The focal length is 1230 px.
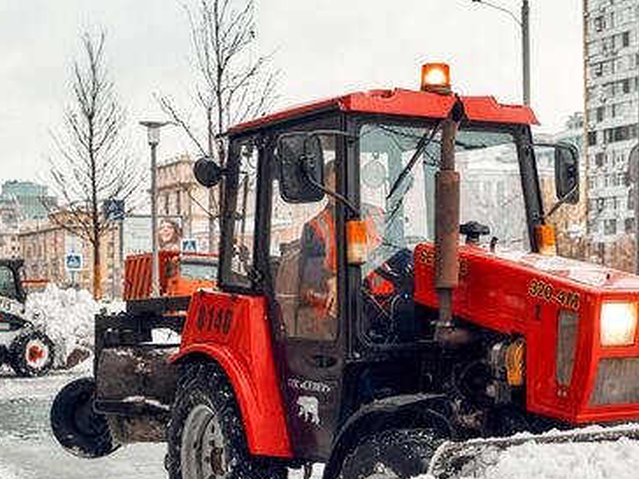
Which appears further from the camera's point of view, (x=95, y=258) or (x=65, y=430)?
(x=95, y=258)

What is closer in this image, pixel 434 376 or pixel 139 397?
pixel 434 376

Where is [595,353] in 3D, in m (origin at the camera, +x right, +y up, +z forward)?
(1.16, -0.48, 5.12)

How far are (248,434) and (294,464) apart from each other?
0.35 m

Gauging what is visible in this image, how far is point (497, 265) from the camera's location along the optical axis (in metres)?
5.64

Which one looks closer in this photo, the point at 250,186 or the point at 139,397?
the point at 250,186

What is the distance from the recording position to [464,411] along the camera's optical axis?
5.58 meters

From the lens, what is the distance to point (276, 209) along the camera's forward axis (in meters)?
6.70

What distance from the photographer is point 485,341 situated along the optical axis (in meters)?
5.63

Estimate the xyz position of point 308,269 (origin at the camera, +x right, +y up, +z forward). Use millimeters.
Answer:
(-57, -154, 6385)

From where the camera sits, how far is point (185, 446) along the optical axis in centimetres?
709

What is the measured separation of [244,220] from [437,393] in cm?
193

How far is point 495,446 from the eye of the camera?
14.7 ft

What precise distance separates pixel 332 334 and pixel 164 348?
2.70 m

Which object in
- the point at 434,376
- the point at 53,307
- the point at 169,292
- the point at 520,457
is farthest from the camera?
the point at 53,307

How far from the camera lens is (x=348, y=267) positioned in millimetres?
6025

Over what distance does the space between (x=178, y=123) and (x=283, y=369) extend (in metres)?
20.0

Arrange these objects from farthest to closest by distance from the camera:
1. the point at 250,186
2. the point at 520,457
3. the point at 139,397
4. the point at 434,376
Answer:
the point at 139,397 > the point at 250,186 > the point at 434,376 > the point at 520,457

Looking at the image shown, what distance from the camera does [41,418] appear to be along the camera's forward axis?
13.8m

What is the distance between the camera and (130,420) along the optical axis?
8.45 meters

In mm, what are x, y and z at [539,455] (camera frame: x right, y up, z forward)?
(804, -789, 4445)

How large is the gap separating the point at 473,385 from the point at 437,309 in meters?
0.42

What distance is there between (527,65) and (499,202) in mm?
14181
